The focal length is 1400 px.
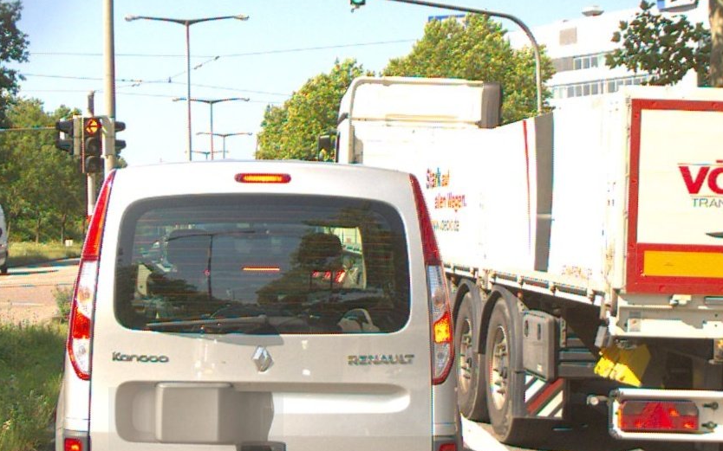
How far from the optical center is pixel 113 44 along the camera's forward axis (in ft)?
78.9

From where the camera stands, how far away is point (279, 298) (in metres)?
5.78

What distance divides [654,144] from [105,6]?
59.2ft

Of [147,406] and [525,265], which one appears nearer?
[147,406]

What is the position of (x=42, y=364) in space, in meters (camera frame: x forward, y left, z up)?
(12.74, 2.94, -1.23)

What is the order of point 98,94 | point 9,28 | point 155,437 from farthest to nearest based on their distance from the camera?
1. point 9,28
2. point 98,94
3. point 155,437

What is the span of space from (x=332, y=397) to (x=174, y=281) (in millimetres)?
1104

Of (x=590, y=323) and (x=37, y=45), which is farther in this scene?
(x=37, y=45)

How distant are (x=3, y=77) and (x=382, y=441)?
71.1 metres

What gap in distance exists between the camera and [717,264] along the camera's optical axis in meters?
7.30

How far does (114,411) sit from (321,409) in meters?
0.84

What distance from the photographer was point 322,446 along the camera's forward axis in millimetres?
5685

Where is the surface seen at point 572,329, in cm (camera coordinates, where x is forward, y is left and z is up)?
(894, -131, -62)

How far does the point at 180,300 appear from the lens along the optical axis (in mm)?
6057

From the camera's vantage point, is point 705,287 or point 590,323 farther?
point 590,323

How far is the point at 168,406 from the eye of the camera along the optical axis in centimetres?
579

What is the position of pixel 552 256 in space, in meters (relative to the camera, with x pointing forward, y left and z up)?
(8.84, -1.18, -0.19)

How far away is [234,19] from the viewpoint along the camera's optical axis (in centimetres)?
6022

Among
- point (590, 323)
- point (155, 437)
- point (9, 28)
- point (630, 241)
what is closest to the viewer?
point (155, 437)

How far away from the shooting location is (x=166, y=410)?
18.6 feet

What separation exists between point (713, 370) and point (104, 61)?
617 inches

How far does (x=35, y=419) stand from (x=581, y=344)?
344 cm

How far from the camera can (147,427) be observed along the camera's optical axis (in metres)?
5.81
